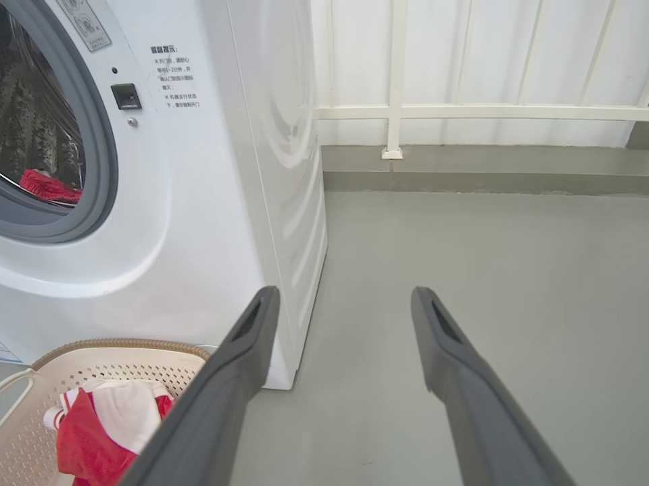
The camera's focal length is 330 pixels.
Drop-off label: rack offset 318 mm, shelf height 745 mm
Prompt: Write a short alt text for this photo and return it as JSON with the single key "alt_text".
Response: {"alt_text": "Two gray gripper fingers over a gray floor, beside a white front-loading washing machine and a basket of red and white laundry."}

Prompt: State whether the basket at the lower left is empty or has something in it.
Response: Has something in it

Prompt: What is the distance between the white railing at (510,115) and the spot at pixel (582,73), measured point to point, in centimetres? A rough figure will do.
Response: Looks like 25 cm.

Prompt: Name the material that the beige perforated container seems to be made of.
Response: Plastic

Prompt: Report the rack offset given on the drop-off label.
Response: The rack offset is 318 mm.

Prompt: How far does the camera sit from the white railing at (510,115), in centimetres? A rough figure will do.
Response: It's about 113 cm away.

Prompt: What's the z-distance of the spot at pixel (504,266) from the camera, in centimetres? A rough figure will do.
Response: Depth: 81 cm.

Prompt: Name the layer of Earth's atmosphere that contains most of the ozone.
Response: The stratosphere

